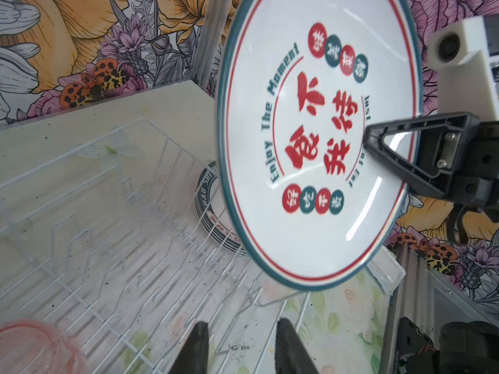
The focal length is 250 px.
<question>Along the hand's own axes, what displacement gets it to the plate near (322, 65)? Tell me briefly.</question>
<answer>You'd move 0.052 m right, 0.085 m up and 0.112 m forward.</answer>
